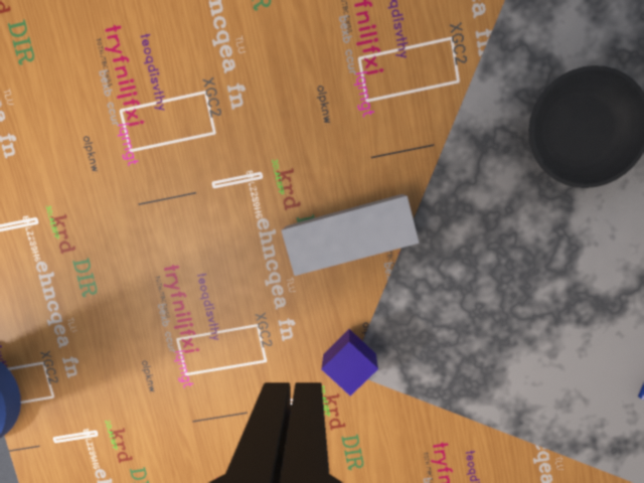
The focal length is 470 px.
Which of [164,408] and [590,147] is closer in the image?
[590,147]

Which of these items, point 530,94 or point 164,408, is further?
point 164,408

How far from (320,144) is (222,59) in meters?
0.099

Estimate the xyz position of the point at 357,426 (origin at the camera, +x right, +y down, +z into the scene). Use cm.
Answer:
(3.0, 15.7, 39.7)

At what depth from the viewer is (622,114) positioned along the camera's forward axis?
0.342 meters

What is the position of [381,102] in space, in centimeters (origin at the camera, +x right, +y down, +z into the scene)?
(4.6, -10.7, 35.8)

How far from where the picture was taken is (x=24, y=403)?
1.347 ft

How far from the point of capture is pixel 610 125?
0.346 meters

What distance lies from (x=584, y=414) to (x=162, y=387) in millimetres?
354

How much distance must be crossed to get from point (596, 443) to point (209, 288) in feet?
1.134

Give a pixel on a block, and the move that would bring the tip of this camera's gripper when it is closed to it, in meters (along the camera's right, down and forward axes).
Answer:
[350, 234], offset (0.028, -0.051, 0.224)

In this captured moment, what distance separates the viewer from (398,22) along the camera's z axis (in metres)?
0.349

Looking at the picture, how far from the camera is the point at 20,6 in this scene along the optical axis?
36.2cm

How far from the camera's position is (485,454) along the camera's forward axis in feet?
1.294

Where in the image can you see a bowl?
(588, 127)

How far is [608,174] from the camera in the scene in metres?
0.342

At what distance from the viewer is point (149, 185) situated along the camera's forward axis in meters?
0.377

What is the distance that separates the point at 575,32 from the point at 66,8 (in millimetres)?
385
